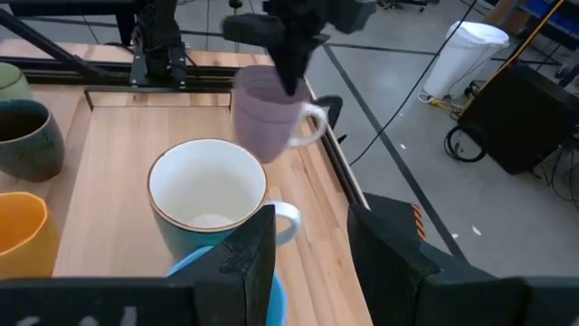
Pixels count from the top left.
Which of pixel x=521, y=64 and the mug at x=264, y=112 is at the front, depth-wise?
the mug at x=264, y=112

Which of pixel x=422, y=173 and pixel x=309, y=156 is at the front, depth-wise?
pixel x=309, y=156

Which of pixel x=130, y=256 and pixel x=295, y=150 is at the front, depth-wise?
pixel x=130, y=256

